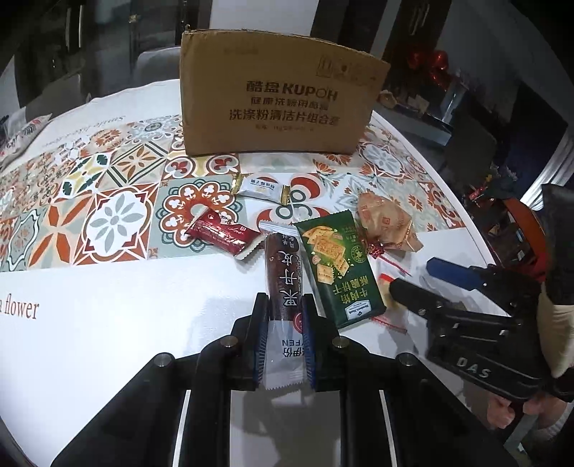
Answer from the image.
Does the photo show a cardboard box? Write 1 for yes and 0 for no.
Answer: 1
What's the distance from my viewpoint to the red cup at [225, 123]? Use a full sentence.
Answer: This image doesn't seem to have a red cup in it.
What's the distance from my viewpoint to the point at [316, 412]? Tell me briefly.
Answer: Looks like 4.7 in.
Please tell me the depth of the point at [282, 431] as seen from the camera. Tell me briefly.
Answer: Somewhere near 4.3 in.
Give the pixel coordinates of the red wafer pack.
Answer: [224, 233]
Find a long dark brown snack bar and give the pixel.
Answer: [285, 276]
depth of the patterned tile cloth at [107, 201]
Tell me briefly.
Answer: About 7.2 in from the camera.
